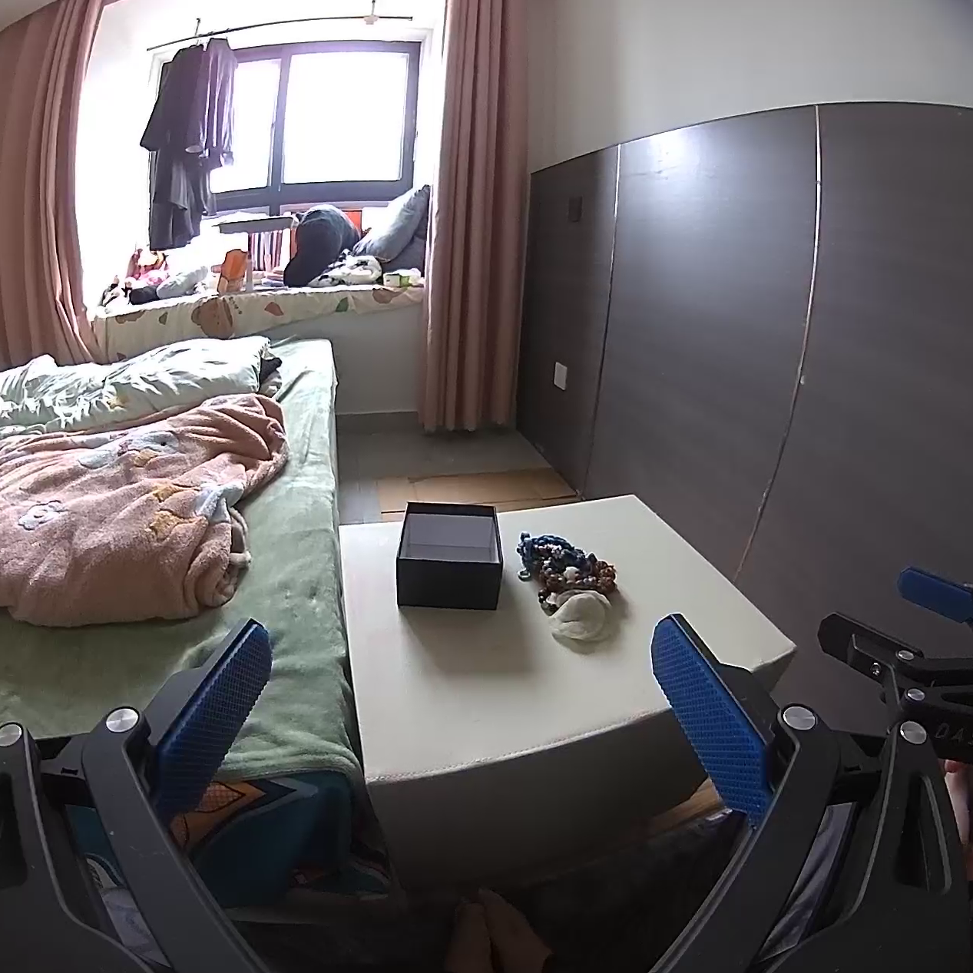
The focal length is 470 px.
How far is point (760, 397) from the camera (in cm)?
81.4
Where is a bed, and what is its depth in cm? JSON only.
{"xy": [74, 534], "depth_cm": 41.2}
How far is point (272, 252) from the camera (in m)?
2.331
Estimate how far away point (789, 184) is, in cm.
60.5
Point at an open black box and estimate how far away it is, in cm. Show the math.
Location: (448, 560)
Endpoints: (398, 553), (502, 558)
Apparent size = √((502 − 398)² + (558 − 553)²) = 104 px
Actual size ≈ 10.8 cm
Depth = focal length × actual size / apparent size = 470 × 10.8 / 104 = 48.8 cm
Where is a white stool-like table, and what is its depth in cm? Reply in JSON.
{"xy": [504, 680], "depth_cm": 39.7}
